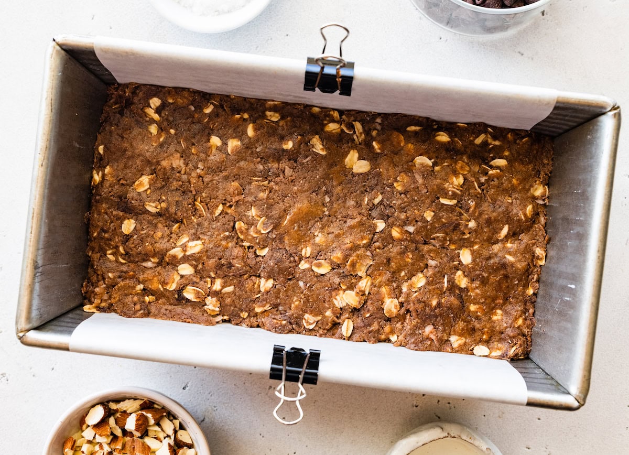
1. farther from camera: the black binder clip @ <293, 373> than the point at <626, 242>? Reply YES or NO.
NO
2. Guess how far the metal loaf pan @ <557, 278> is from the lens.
27.8 cm
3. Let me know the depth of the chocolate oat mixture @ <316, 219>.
29.4 cm
